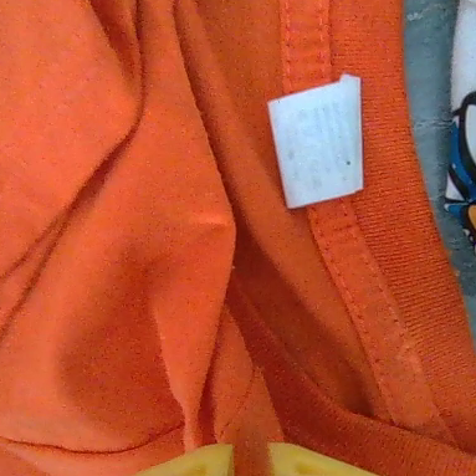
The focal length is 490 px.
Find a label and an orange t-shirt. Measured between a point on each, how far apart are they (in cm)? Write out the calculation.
Label: pixel (315, 122), depth: about 11.3 cm
Orange t-shirt: pixel (91, 296), depth: about 11.5 cm
Difference across the image: about 6.7 cm
Depth difference = 11.5 - 11.3 = 0.2 cm
Total distance = sqrt(difference across the image^2 + depth difference^2) = sqrt(6.7^2 + 0.2^2) = 6.7 cm
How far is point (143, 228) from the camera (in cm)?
11.3
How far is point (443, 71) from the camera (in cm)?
11.3
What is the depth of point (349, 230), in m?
0.117
